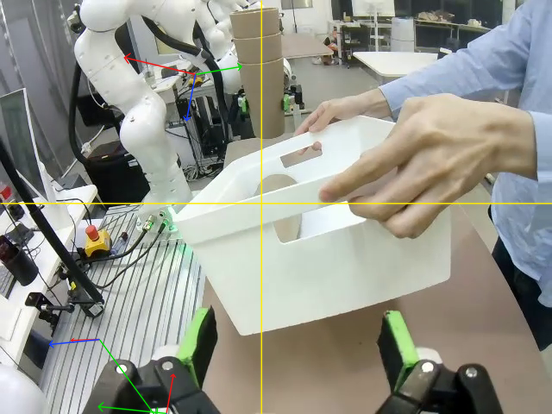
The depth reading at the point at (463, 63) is 41 centimetres.
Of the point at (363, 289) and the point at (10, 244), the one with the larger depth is the point at (10, 244).
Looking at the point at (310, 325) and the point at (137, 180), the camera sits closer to the point at (310, 325).
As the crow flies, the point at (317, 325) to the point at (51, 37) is 448 centimetres.
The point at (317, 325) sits 50 centimetres from the camera.
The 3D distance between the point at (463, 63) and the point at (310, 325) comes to 53 centimetres.
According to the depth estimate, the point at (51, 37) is 271 centimetres from the camera.
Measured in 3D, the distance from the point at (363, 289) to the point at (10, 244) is 93 centimetres.
